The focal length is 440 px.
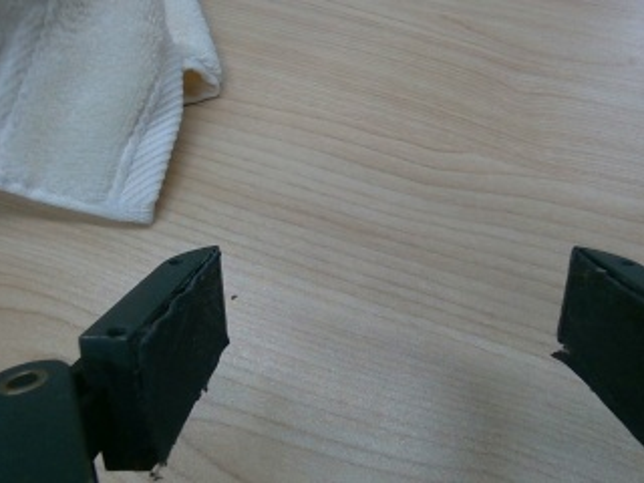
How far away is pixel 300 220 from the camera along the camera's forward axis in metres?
0.16

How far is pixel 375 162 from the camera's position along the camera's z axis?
0.557ft

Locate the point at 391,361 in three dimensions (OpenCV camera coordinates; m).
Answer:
(0.020, 0.035, 0.126)

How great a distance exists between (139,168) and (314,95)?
79mm

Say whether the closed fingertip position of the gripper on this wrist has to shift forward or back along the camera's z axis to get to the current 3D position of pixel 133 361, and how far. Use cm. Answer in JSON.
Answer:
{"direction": "back", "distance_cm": 5.3}

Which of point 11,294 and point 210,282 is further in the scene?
point 11,294

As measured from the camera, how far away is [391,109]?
0.19 m

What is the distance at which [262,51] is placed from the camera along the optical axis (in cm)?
21.3

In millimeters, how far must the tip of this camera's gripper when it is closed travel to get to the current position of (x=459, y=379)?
41

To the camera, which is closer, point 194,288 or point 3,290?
point 194,288

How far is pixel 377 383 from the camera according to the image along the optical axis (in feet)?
0.40

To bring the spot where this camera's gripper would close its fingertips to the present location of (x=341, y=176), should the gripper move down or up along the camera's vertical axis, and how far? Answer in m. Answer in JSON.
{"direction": "up", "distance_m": 0.031}

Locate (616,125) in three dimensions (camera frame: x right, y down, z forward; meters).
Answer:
(0.125, -0.049, 0.175)

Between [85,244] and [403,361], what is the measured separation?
11.3cm

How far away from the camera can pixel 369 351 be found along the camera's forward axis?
128 mm

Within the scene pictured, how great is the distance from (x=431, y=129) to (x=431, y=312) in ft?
0.27

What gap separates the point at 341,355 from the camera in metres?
0.13

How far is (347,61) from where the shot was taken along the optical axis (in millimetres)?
206

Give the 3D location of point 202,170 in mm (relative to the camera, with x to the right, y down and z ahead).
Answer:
(-45, -27, 171)

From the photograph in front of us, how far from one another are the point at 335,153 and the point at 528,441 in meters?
0.12

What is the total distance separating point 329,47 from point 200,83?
6.4cm

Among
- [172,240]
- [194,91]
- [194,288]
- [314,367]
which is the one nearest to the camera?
[194,288]

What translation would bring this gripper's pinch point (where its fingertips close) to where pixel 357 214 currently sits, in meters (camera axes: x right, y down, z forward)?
(-0.004, -0.016, 0.045)

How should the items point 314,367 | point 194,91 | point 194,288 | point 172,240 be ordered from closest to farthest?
1. point 194,288
2. point 314,367
3. point 172,240
4. point 194,91

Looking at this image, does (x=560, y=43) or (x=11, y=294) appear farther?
(x=560, y=43)

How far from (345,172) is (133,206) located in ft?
0.25

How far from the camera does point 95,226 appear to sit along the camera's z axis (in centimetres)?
15.9
